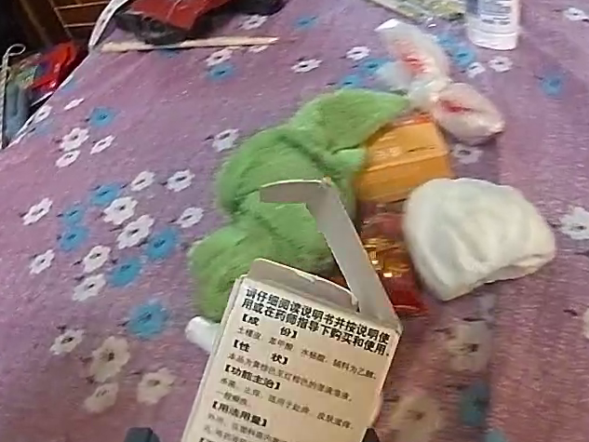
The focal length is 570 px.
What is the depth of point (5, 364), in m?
0.33
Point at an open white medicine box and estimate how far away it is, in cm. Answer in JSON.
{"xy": [286, 425], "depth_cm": 11.1}
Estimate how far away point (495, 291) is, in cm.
25.8
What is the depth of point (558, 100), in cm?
32.6
